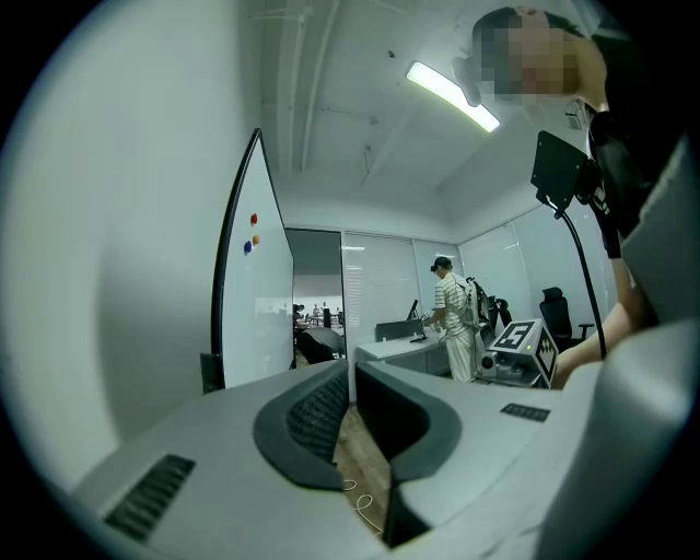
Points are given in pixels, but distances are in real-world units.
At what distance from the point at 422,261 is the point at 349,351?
69.11 inches

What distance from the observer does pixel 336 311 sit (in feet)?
12.299

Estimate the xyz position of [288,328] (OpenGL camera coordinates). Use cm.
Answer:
(-44.0, -34.8, -111.2)

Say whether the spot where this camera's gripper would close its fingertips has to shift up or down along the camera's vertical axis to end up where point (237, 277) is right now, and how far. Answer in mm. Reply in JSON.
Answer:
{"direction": "up", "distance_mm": 59}

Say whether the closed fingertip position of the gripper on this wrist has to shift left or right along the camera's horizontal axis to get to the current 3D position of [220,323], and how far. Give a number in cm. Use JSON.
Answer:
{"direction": "left", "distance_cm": 22.4}

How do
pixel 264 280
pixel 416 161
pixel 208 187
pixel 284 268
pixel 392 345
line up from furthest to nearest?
pixel 416 161 → pixel 392 345 → pixel 284 268 → pixel 264 280 → pixel 208 187

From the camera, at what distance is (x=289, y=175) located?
80.95 inches

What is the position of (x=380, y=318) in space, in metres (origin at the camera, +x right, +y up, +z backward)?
(0.399, -0.515, -2.130)

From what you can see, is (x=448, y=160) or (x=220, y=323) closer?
(x=220, y=323)

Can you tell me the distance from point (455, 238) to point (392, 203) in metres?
1.481

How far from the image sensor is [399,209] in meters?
2.594

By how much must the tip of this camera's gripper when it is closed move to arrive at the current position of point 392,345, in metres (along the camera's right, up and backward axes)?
(0.478, -0.698, -1.688)

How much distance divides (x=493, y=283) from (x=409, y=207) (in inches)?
77.50

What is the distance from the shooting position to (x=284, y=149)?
1649 millimetres

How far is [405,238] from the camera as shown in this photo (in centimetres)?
249.3

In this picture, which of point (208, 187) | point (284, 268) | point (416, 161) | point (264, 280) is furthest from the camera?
point (416, 161)

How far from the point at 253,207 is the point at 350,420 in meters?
2.111

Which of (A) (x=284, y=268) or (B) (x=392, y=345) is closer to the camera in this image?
(A) (x=284, y=268)

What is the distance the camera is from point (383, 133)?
5.862 feet

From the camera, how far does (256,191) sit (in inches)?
15.51

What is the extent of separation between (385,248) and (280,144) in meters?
1.959

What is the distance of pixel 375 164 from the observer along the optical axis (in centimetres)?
210.1

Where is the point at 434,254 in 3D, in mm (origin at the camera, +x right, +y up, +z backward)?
(1451, 441, -2625)

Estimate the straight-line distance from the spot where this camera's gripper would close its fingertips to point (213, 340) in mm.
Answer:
258

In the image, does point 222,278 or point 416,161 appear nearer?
point 222,278

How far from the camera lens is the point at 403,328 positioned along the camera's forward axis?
213.3 centimetres

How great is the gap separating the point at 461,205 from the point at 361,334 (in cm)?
297.9
